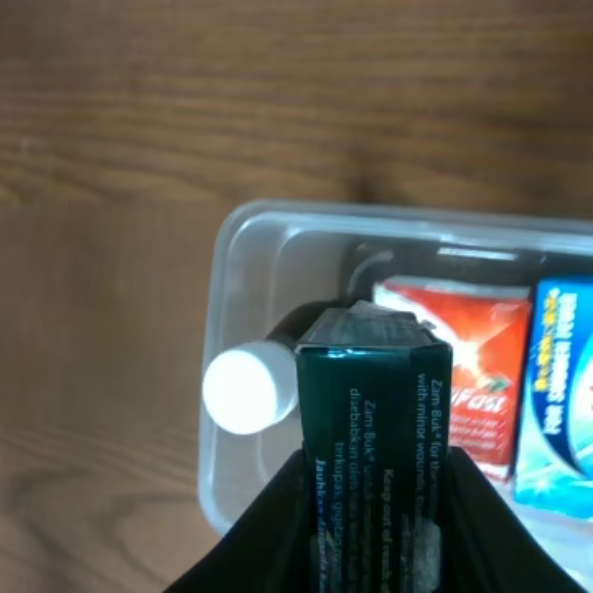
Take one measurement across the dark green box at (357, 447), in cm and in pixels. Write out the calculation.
Real size ≈ 2.0 cm
Endpoints: (302, 447), (445, 447)
Apparent size = 445 - 302 = 143 px
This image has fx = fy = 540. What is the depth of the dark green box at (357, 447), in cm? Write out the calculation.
Depth = focal length * real size / apparent size = 540 * 2.0 / 143 = 7.6 cm
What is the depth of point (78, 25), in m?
0.342
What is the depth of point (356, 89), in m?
0.285
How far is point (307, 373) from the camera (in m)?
0.073
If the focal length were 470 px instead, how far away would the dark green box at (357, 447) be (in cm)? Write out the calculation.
Depth = focal length * real size / apparent size = 470 * 2.0 / 143 = 6.6 cm
